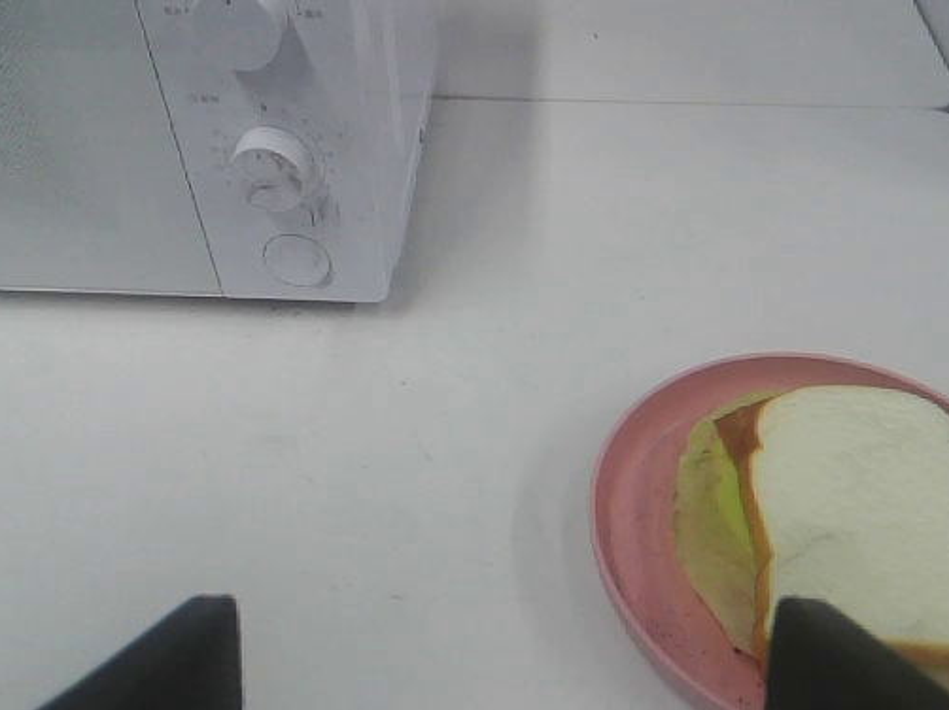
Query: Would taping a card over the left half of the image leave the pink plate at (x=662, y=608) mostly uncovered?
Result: Yes.
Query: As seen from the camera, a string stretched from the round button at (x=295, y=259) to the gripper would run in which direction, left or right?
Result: Right.
